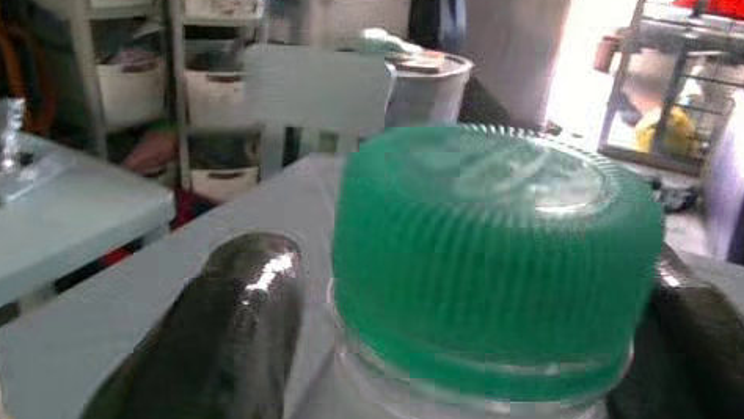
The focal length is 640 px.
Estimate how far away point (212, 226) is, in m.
0.49
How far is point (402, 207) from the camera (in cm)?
6.4
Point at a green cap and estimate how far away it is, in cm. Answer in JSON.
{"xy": [498, 250], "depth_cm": 6.0}
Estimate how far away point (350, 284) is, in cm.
7.1
